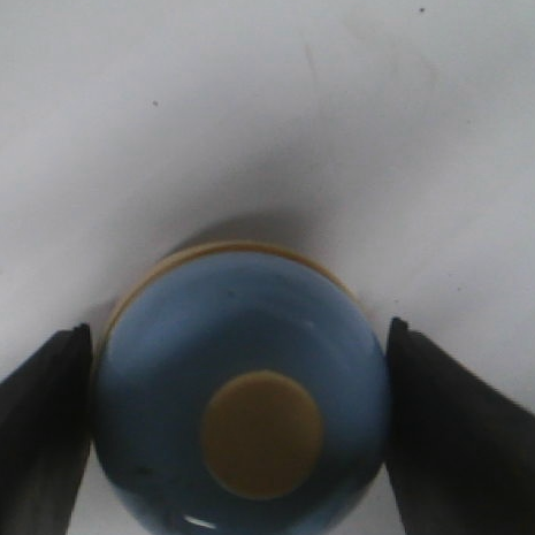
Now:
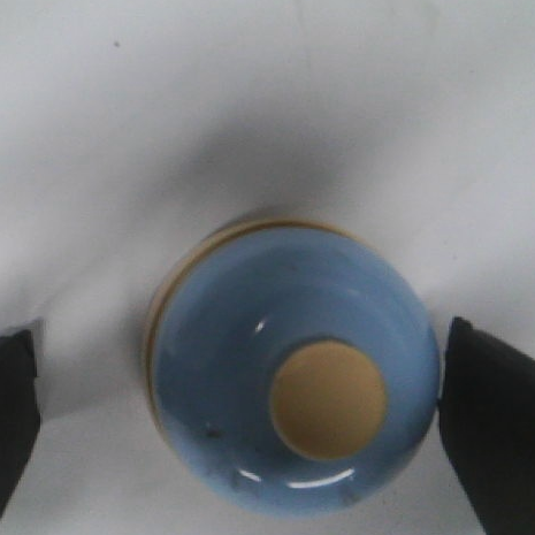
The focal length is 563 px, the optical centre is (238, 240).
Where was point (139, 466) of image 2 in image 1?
hidden
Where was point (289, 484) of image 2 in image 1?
moved
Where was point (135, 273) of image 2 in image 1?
hidden
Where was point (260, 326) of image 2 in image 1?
moved
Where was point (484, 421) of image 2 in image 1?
on the gripper
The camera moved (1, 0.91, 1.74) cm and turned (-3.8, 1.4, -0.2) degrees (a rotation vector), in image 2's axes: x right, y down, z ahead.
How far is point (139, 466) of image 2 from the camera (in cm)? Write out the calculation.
In image 1: hidden, so can't triangulate
Depth ≈ 13.1 cm
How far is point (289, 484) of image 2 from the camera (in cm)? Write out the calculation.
In image 1: it moved, so can't triangulate
Depth ≈ 9.8 cm
